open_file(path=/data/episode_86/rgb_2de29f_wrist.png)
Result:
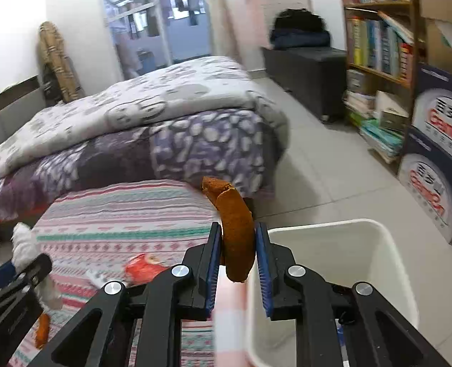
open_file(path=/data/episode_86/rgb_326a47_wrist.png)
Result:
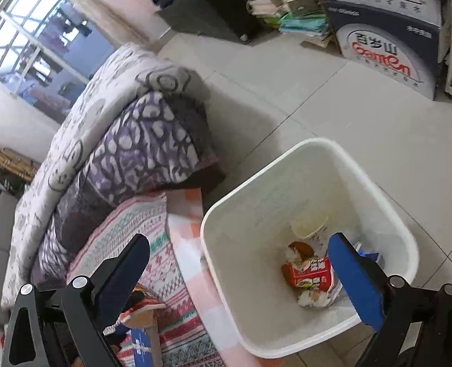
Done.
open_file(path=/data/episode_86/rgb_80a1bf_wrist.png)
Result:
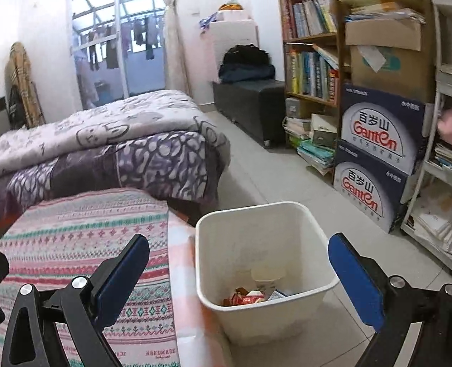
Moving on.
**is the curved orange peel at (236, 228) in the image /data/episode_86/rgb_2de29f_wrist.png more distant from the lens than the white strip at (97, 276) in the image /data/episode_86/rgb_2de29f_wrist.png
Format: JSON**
{"estimate": false}

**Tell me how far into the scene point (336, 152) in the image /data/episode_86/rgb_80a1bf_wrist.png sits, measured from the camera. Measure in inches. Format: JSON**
{"estimate_in": 33.5}

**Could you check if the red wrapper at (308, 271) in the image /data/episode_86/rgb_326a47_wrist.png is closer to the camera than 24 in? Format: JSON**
{"estimate": true}

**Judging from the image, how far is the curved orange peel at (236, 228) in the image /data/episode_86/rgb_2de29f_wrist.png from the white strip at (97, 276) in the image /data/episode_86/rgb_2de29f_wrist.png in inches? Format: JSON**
{"estimate_in": 13.1}

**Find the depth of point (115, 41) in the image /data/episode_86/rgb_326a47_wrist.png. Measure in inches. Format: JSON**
{"estimate_in": 67.5}

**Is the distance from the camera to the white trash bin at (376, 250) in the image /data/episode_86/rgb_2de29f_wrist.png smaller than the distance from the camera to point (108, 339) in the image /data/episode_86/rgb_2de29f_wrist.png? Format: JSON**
{"estimate": false}

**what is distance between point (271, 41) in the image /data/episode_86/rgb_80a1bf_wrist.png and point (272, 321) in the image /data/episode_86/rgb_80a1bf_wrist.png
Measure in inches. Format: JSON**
{"estimate_in": 80.6}

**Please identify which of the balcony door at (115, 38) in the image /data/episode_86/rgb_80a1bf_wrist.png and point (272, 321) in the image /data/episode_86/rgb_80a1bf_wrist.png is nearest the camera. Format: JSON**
{"estimate": "point (272, 321) in the image /data/episode_86/rgb_80a1bf_wrist.png"}

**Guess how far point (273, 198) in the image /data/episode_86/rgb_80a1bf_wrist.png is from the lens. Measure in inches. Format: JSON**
{"estimate_in": 37.0}

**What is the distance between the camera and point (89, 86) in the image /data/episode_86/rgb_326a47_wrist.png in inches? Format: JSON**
{"estimate_in": 45.6}

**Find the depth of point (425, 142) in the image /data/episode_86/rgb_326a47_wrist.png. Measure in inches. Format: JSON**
{"estimate_in": 14.8}

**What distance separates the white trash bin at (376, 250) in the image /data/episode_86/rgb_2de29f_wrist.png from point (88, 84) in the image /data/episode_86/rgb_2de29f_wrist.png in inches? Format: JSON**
{"estimate_in": 123.2}

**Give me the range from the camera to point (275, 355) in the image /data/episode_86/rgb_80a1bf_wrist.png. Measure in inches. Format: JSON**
{"estimate_in": 15.3}

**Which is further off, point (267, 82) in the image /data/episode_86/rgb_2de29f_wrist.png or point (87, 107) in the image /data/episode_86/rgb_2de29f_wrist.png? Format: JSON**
{"estimate": "point (267, 82) in the image /data/episode_86/rgb_2de29f_wrist.png"}

